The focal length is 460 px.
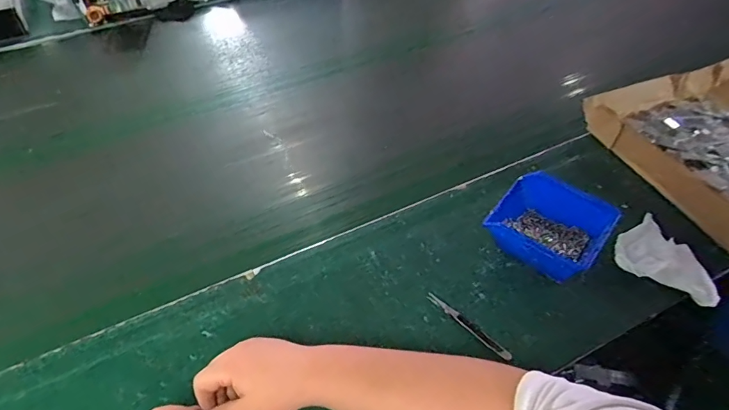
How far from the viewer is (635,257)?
2.020 ft

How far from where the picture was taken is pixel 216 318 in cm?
55.2

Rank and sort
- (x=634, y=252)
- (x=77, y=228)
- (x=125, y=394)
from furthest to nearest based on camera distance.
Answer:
(x=77, y=228), (x=634, y=252), (x=125, y=394)

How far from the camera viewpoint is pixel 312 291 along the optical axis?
594 millimetres

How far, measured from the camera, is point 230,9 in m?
1.176

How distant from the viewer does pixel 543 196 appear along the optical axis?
2.277 feet

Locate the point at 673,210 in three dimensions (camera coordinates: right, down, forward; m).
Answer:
(0.423, 0.008, 0.648)

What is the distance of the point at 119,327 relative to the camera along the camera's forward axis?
54.4cm

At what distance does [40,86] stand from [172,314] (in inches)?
34.53

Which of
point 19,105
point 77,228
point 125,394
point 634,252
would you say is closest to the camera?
point 125,394

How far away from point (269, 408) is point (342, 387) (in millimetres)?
74

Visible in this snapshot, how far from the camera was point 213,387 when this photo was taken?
443 millimetres

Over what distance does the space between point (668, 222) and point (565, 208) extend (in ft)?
0.426

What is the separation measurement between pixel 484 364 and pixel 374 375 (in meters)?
0.112

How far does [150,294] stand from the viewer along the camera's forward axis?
126.0 cm

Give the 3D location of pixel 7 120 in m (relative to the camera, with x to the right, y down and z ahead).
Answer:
(-0.865, -0.204, 1.066)

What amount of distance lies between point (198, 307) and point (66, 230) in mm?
851

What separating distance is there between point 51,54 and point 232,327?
94.2 centimetres

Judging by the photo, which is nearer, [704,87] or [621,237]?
[621,237]

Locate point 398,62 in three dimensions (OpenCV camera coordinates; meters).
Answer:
(0.093, -0.403, 1.301)

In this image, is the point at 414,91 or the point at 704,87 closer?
the point at 704,87

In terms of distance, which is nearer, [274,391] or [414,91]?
[274,391]

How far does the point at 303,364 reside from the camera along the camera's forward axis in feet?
1.454
